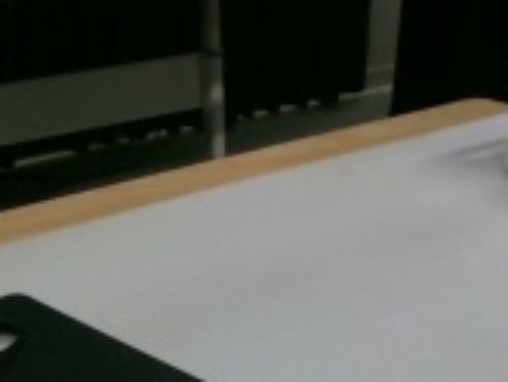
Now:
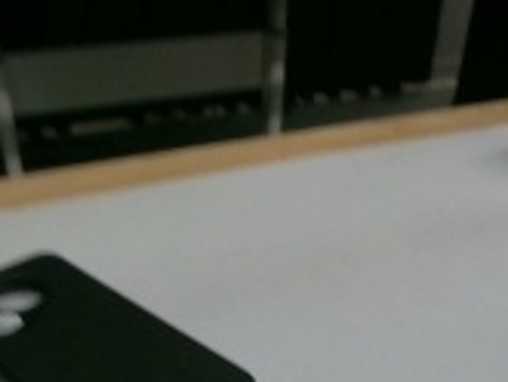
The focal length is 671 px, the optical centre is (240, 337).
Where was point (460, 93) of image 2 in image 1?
[396, 100]
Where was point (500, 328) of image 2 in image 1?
[462, 326]
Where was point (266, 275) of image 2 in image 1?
[233, 296]
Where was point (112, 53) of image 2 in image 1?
[51, 87]
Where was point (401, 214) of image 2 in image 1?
[356, 224]
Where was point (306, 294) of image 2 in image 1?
[274, 311]
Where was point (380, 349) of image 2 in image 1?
[351, 358]
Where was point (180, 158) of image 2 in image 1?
[134, 188]
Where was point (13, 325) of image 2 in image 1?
out of view
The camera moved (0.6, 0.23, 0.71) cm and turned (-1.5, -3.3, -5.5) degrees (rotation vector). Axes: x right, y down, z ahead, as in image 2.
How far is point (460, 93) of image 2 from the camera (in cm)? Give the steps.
In image 1: (396, 100)
Lens distortion: small
Corrected for the turn = (396, 100) rotated by (1.5, 3.3, 5.5) degrees = (463, 94)
Parallax in x = 463 - 460 = 3 px, too small to triangulate
Depth ≈ 162.0 cm
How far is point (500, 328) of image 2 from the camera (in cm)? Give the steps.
In image 1: (462, 326)
Lens distortion: small
Corrected for the turn = (462, 326) rotated by (1.5, 3.3, 5.5) degrees = (507, 332)
Parallax in x = 507 - 500 = 7 px, too small to triangulate
Depth ≈ 34.3 cm
